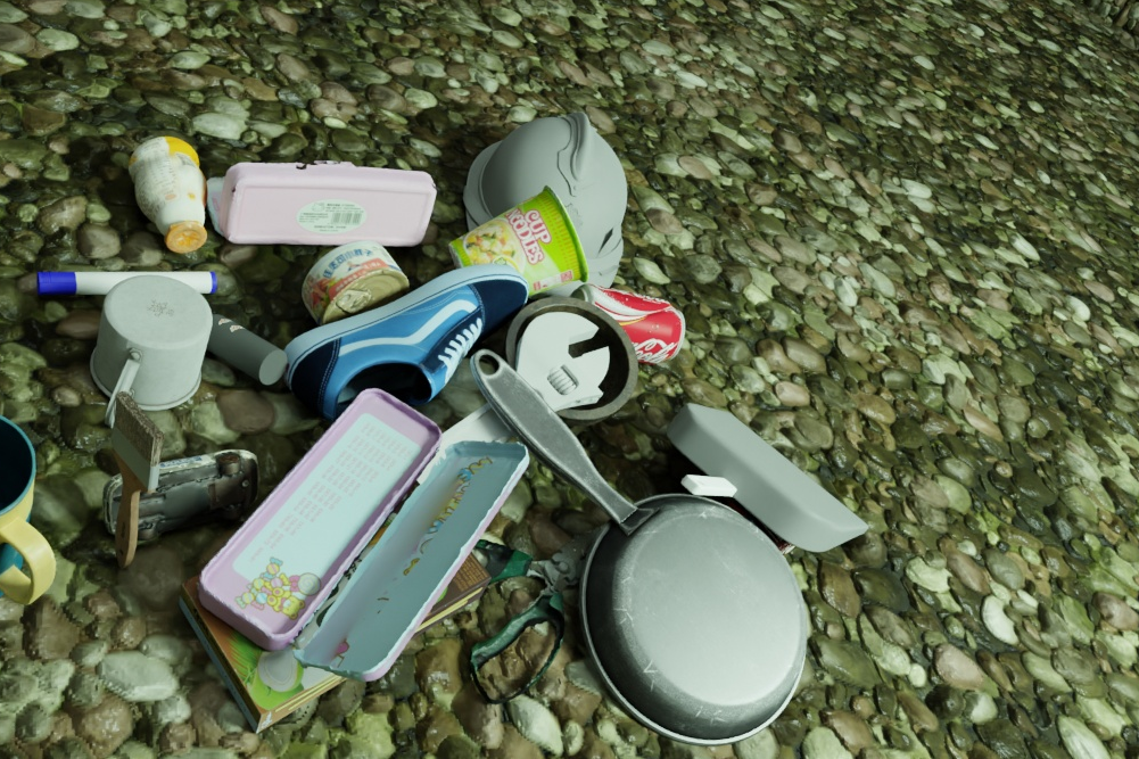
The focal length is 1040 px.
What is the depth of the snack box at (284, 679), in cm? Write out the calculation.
Edges: (236, 703), (477, 559)
Physical size ≈ 19.1 cm
Size in pixels = √((477 − 236)² + (703 − 559)²) = 281 px
Depth = focal length × physical size ÷ size in pixels = 1040 × 19.1 ÷ 281 = 70.7 cm
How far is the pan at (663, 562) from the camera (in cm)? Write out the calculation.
Edges: (493, 352), (651, 729)
Physical size ≈ 31.3 cm
Size in pixels = √((651 − 493)² + (729 − 352)²) = 409 px
Depth = focal length × physical size ÷ size in pixels = 1040 × 31.3 ÷ 409 = 79.6 cm
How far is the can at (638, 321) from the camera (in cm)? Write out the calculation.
Edges: (583, 284), (663, 362)
Physical size ≈ 10.8 cm
Size in pixels = √((663 − 583)² + (362 − 284)²) = 112 px
Depth = focal length × physical size ÷ size in pixels = 1040 × 10.8 ÷ 112 = 100.3 cm
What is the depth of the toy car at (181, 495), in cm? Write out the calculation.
Edges: (103, 515), (259, 475)
Physical size ≈ 11.3 cm
Size in pixels = √((259 − 103)² + (515 − 475)²) = 161 px
Depth = focal length × physical size ÷ size in pixels = 1040 × 11.3 ÷ 161 = 73.0 cm
